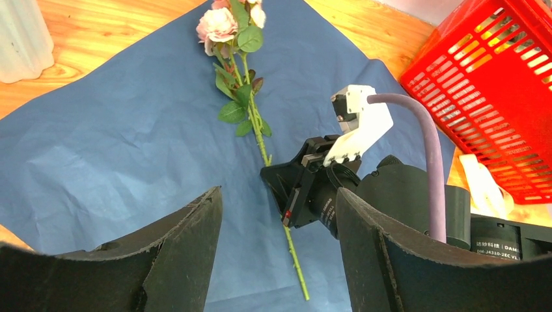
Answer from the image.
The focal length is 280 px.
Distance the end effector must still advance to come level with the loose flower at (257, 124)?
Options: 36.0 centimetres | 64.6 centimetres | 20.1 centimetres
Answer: 20.1 centimetres
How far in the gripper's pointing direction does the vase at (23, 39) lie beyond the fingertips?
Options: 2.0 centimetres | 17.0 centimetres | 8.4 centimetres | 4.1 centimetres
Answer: 17.0 centimetres
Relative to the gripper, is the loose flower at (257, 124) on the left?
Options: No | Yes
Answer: Yes
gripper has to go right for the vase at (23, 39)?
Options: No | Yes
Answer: No
